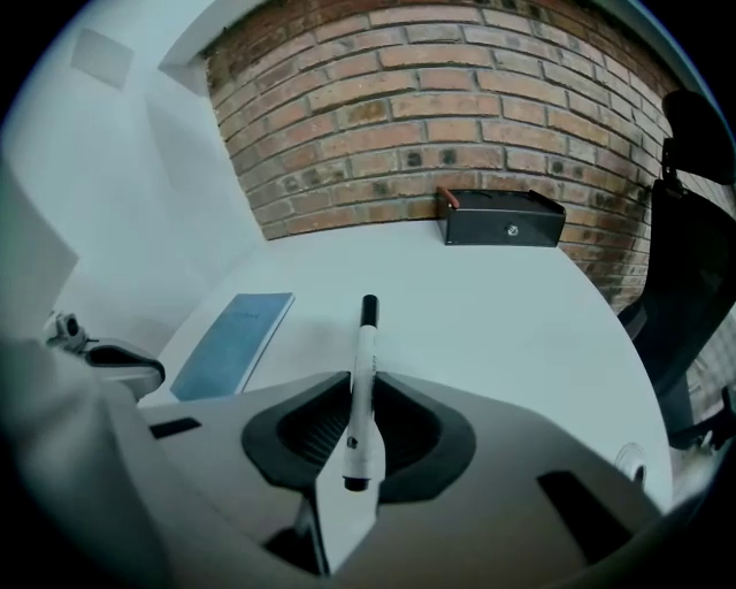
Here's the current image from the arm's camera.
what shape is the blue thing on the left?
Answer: flat and rectangular
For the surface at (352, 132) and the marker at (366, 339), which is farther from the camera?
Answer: surface at (352, 132)
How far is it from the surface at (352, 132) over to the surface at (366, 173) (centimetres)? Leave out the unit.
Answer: 9.9
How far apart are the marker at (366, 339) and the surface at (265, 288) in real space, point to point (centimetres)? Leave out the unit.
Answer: 27.4
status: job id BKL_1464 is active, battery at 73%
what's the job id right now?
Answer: the job id is BKL_1464.
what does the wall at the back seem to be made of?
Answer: it looks like it's made of bricks.
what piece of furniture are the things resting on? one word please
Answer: table
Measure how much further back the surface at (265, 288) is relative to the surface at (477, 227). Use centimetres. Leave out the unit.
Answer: 5.2
